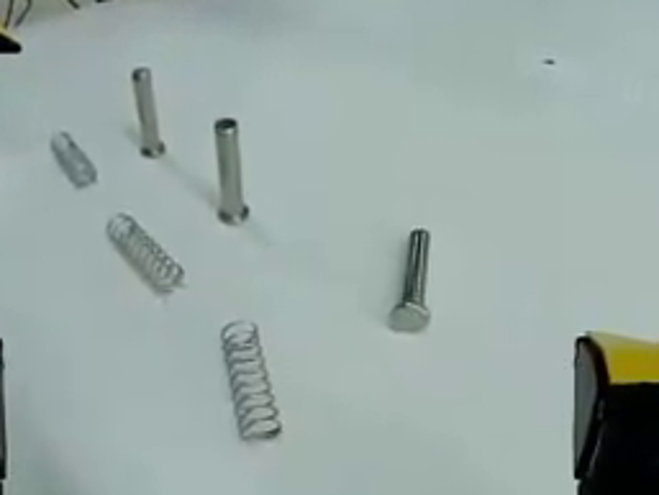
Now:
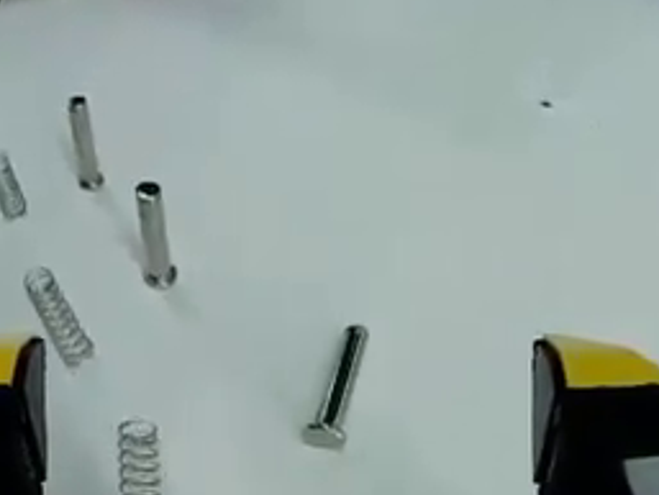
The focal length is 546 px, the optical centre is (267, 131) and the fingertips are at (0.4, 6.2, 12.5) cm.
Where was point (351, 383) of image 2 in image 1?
[423, 273]
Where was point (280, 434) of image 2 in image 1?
[367, 322]
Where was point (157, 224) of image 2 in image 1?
[233, 159]
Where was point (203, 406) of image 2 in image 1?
[294, 308]
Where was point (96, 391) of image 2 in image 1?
[188, 311]
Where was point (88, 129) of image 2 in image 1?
[151, 98]
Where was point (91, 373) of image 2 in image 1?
[179, 299]
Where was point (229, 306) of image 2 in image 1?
[301, 230]
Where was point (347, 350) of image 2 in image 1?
[415, 249]
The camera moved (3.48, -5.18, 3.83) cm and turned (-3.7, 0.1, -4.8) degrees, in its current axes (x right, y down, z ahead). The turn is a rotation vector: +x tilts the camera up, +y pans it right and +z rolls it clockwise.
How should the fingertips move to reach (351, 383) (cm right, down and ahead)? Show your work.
In image 1: (423, 273)
Lens distortion: too large to triangulate
Depth by eye ≈ 22.7 cm
Right of the camera ≈ 3.8 cm
Down from the camera ≈ 11.5 cm
From the fingertips = (right, down, depth) - fingertips = (3.8, 11.5, 22.7) - (0.4, 6.2, 12.5) = (3.4, 5.3, 10.2) cm
Would the fingertips close on that exact spot? no
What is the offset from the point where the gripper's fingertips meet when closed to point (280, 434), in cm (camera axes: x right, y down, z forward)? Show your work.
In image 1: (367, 322)
Lens distortion: too large to triangulate
Depth by eye ≈ 20.5 cm
Right of the camera ≈ 0.6 cm
Down from the camera ≈ 12.8 cm
From the fingertips = (right, down, depth) - fingertips = (0.6, 12.8, 20.5) - (0.4, 6.2, 12.5) = (0.2, 6.6, 8.0) cm
Would the fingertips close on that exact spot? no
